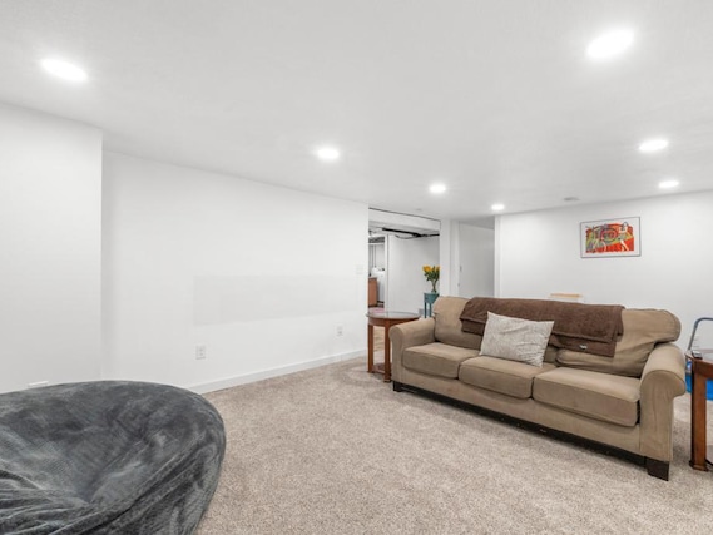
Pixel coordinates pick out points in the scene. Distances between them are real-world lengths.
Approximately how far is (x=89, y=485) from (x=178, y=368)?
7.54 ft

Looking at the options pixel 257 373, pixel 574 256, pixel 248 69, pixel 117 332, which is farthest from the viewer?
pixel 574 256

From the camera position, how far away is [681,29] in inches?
55.3

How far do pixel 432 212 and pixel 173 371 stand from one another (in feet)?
14.7

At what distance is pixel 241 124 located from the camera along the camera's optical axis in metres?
2.56

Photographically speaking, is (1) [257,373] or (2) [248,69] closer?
(2) [248,69]

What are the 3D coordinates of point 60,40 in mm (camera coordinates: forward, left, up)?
(1644, 1303, 1002)

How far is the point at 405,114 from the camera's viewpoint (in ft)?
7.60

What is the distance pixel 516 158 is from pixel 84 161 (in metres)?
3.39

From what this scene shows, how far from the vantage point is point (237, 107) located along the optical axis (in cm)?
229

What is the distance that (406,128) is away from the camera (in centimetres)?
254

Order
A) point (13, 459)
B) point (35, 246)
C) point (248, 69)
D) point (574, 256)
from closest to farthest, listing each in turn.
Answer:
1. point (13, 459)
2. point (248, 69)
3. point (35, 246)
4. point (574, 256)

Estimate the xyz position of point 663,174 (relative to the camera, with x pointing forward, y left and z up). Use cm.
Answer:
(352, -317, 95)

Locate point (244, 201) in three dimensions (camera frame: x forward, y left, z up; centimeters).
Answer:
(397, 121, 73)

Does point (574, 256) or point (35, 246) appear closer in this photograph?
point (35, 246)

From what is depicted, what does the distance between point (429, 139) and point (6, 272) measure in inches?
115

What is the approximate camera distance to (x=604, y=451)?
2.27m

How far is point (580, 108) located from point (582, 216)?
3.68 m

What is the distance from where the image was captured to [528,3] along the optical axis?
4.26ft

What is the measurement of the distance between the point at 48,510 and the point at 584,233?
240 inches

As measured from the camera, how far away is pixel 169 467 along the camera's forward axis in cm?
109

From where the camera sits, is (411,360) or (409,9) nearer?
(409,9)

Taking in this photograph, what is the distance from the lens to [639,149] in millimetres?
2828
